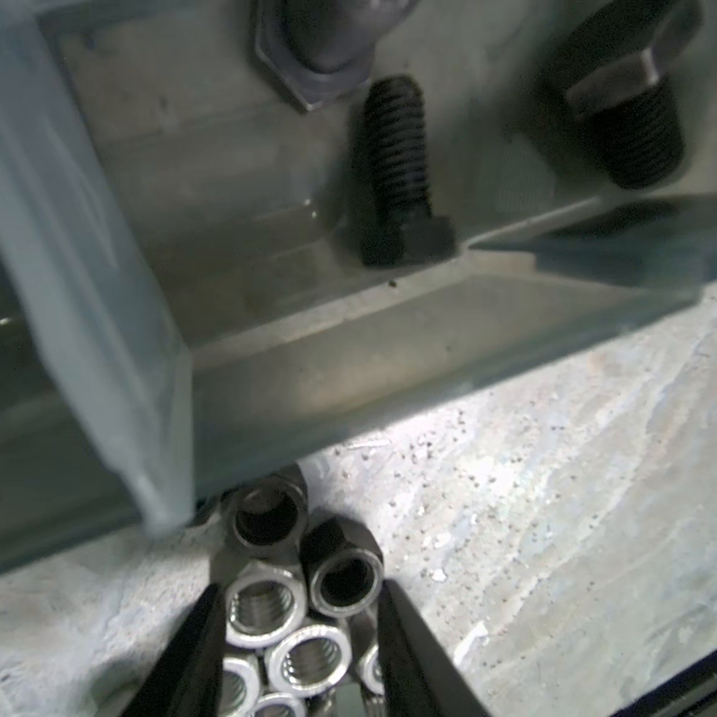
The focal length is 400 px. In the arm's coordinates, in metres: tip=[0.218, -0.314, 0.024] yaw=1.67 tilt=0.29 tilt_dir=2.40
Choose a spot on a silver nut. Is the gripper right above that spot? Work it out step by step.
Silver nut: at (311, 658)
Where the gripper would land: (291, 578)
Error right in the picture ≈ 0.006 m
Error up in the picture ≈ -0.029 m
Picture right, in the arm's axes = (cos(yaw), sin(yaw)) = (cos(1.67), sin(1.67)) = (-0.099, 0.995)
Picture up, in the arm's axes = (-sin(yaw), cos(yaw)) = (-0.995, -0.099)
Move = error right × picture right + error up × picture up = 0.006 × (-0.099, 0.995) + (-0.029) × (-0.995, -0.099) = (0.028, 0.009) m
Goal = tip + move = (0.218, -0.314) + (0.028, 0.009) = (0.246, -0.305) m
Distance to move = √(0.028² + 0.009²) = 0.029 m
Lined up (within 0.02 m)? 0.029 ≥ 0.02, so no
